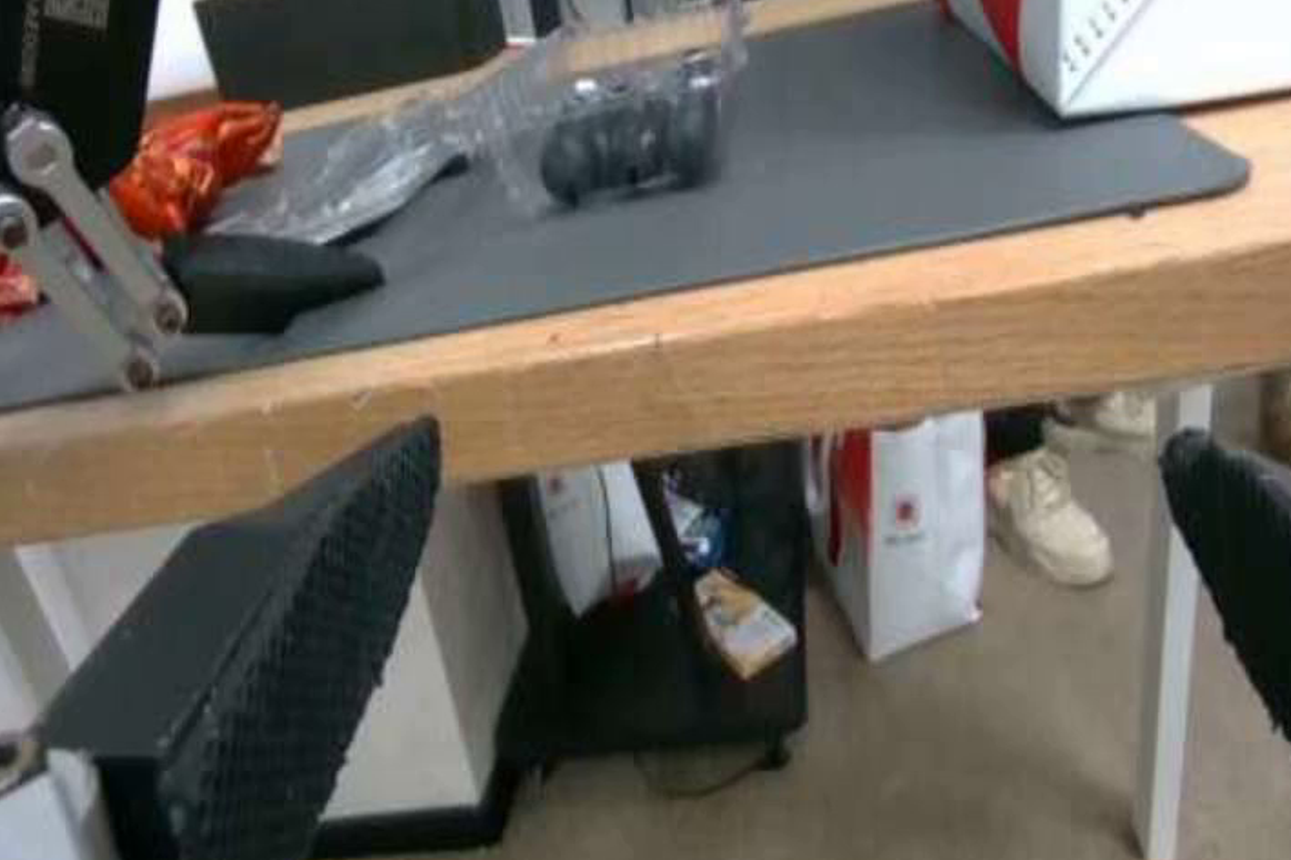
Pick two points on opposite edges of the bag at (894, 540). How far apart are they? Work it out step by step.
True span ≈ 28.4 cm
Edges: (816, 553), (984, 526)
Span in the image = √((984 − 816)² + (553 − 526)²) = 170 px
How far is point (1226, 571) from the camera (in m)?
0.110
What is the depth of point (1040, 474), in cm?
150.0
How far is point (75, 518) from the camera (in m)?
0.225
